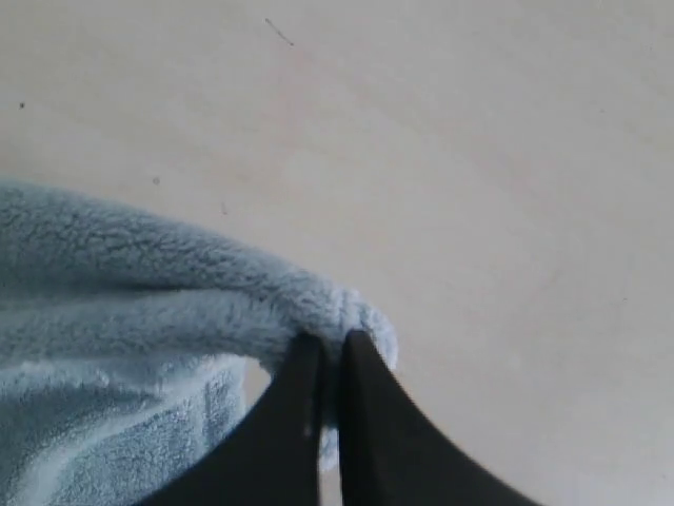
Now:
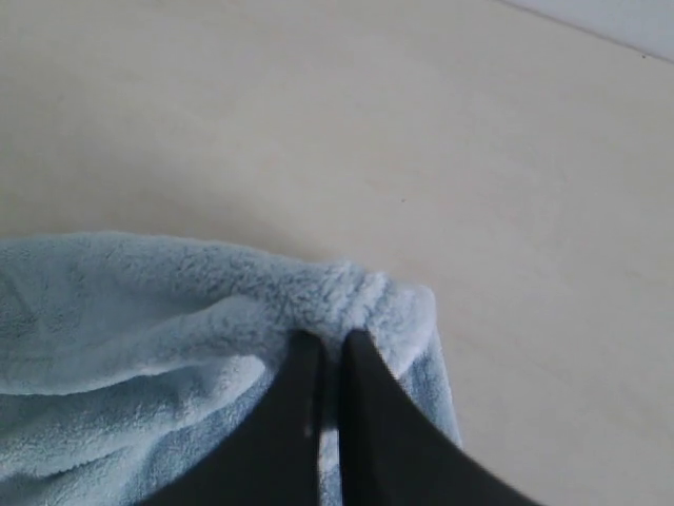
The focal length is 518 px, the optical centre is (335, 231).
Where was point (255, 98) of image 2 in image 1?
out of view
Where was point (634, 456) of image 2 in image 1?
[497, 208]
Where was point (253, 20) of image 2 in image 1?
out of view
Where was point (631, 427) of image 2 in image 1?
[496, 184]
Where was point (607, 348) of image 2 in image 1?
[483, 116]
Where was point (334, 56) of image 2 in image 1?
out of view
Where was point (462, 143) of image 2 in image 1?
out of view
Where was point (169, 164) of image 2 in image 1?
out of view
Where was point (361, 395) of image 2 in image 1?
on the gripper
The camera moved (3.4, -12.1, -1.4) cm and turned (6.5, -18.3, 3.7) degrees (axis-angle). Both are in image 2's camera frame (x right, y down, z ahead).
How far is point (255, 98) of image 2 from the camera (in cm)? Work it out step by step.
Match in image 1: out of view, so can't triangulate
Depth: about 37.4 cm
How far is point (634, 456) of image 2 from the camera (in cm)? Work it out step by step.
Match in image 1: (497, 208)
Lens distortion: small
With the camera's turn undone = (497, 208) rotated by (-6.5, 18.3, -3.7) degrees = (707, 250)
Disparity in y = 250 - 456 = -206 px
Pixels from centre = 250 - 231 = 19 px
Depth = (focal length * move down - pixels from centre * move ahead) / disparity = (518 * (-12.1) - 19 * (-1.4)) / (-206) = (-6267.8 - (-26.6)) / (-206) = -6241.2 / (-206) = 30.3 cm
